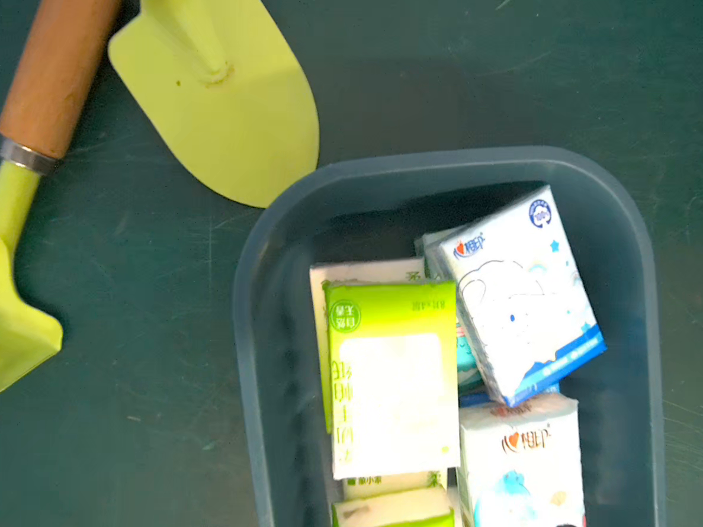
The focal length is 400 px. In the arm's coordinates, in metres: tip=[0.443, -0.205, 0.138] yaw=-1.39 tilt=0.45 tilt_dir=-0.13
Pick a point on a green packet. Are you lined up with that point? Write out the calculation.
Green packet: at (392, 377)
Spot straight below the gripper: (370, 424)
Offset right in the picture ≈ 0.009 m
Offset up in the picture ≈ 0.018 m
Picture right, in the arm's axes = (cos(yaw), sin(yaw)) = (cos(-1.39), sin(-1.39)) = (0.180, -0.984)
Picture up, in the arm's axes = (-sin(yaw), cos(yaw)) = (0.984, 0.180)
Move = offset right * picture right + offset up * picture up = 0.009 * (0.180, -0.984) + 0.018 * (0.984, 0.180) = (0.019, -0.006) m
Target = tip + move = (0.443, -0.205) + (0.019, -0.006) = (0.462, -0.211) m
Distance to move = sqrt(0.019^2 + (-0.006)^2) = 0.01992 m
Lined up (within 0.02 m)? 0.01992 < 0.02, so yes
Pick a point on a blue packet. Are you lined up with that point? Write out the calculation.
Blue packet: at (520, 488)
Spot straight below the gripper: (370, 424)
Offset right in the picture ≈ 0.066 m
Offset up in the picture ≈ -0.030 m
Picture right, in the arm's axes = (cos(yaw), sin(yaw)) = (cos(-1.39), sin(-1.39)) = (0.180, -0.984)
Picture up, in the arm's axes = (-sin(yaw), cos(yaw)) = (0.984, 0.180)
Move = offset right * picture right + offset up * picture up = 0.066 * (0.180, -0.984) + (-0.030) * (0.984, 0.180) = (-0.018, -0.070) m
Target = tip + move = (0.443, -0.205) + (-0.018, -0.070) = (0.425, -0.275) m
Distance to move = sqrt((-0.018)^2 + (-0.070)^2) = 0.072 m
Lined up (within 0.02 m)? 0.072 >= 0.02, so no
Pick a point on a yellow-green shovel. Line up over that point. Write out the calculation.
Yellow-green shovel: at (212, 89)
Spot straight below the gripper: (370, 424)
Offset right in the picture ≈ -0.067 m
Offset up in the picture ≈ 0.137 m
Picture right, in the arm's axes = (cos(yaw), sin(yaw)) = (cos(-1.39), sin(-1.39)) = (0.180, -0.984)
Picture up, in the arm's axes = (-sin(yaw), cos(yaw)) = (0.984, 0.180)
Move = offset right * picture right + offset up * picture up = -0.067 * (0.180, -0.984) + 0.137 * (0.984, 0.180) = (0.123, 0.091) m
Target = tip + move = (0.443, -0.205) + (0.123, 0.091) = (0.566, -0.114) m
Distance to move = sqrt(0.123^2 + 0.091^2) = 0.153 m
Lined up before the move (within 0.02 m)? 0.153 >= 0.02, so no
